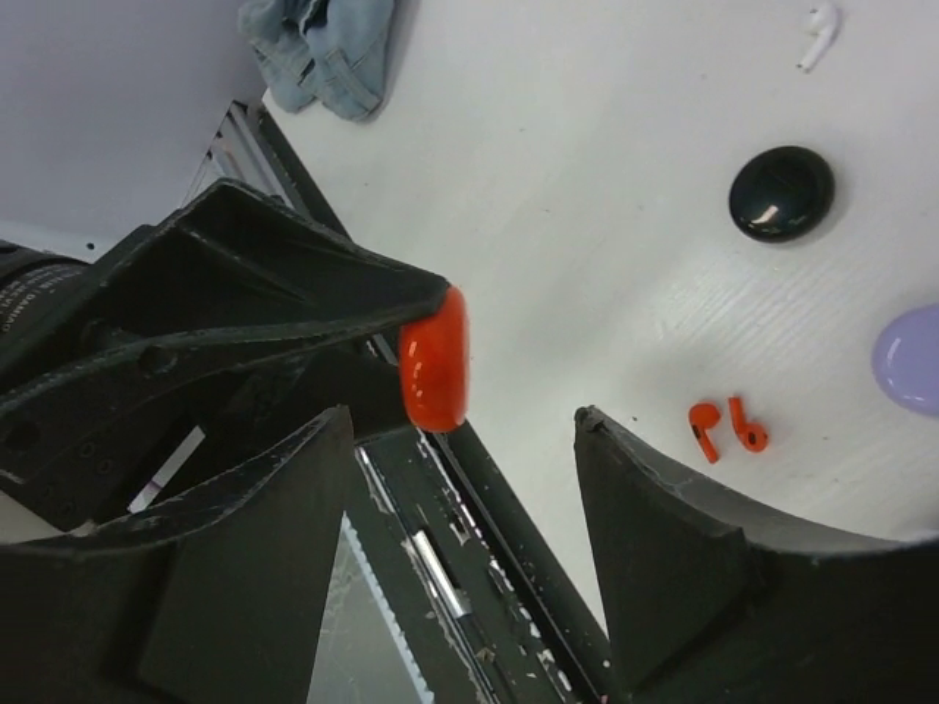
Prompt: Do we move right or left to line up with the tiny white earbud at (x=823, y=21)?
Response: right

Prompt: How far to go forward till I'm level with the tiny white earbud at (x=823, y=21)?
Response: 231 mm

